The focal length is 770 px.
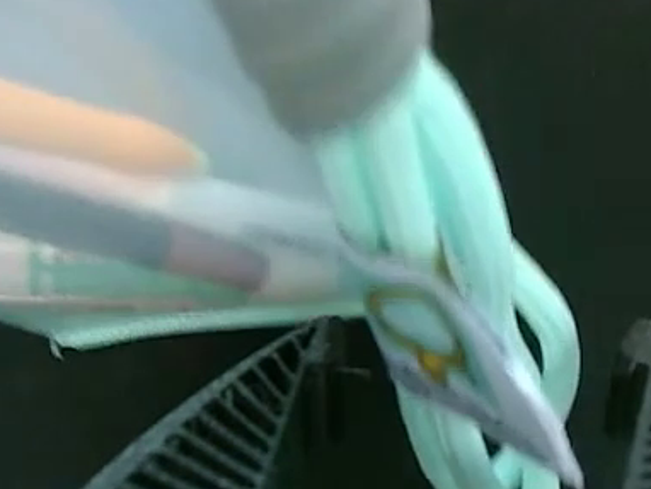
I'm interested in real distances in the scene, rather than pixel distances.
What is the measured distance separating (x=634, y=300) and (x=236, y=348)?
11.4 cm

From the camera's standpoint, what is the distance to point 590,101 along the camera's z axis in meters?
0.250

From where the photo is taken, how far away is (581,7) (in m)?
0.273

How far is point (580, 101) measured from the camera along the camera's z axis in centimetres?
25.1

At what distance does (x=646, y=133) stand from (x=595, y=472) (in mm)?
113

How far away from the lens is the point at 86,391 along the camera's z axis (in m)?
0.235

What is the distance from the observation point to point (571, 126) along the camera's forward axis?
246 mm

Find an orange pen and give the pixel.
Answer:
(4,106)

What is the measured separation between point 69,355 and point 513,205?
144 mm

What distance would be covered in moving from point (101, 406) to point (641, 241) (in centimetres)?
16.4

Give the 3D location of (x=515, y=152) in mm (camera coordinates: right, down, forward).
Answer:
(61, -30, 245)

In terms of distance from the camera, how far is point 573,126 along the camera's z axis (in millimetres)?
246

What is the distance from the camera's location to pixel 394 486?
194mm

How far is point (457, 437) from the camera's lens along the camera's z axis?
13.4 centimetres

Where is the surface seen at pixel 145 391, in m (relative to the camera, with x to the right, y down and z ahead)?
(-0.052, 0.043, 0.230)
